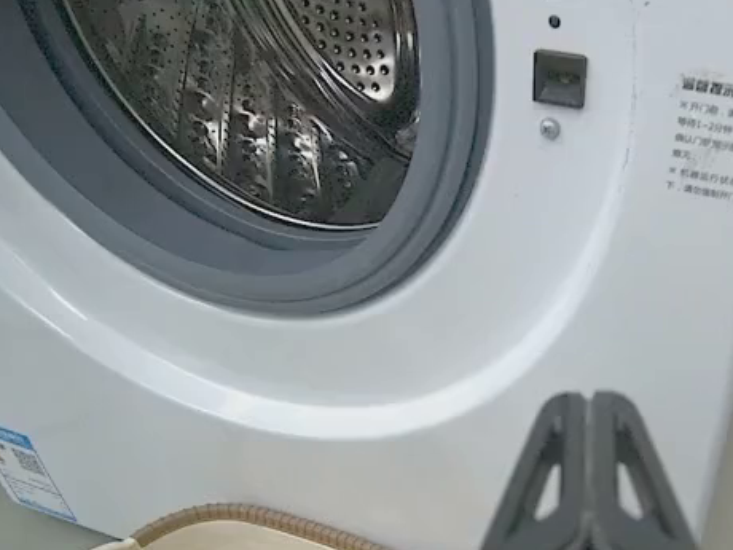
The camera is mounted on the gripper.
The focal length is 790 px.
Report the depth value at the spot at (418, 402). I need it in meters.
~0.483 meters
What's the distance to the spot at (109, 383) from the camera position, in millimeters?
~616 millimeters
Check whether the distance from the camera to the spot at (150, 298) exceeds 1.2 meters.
no
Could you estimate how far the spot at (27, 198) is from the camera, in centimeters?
~58.7 centimeters
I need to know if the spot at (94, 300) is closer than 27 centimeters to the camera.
no
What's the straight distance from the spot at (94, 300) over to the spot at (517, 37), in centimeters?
~36.9 centimeters
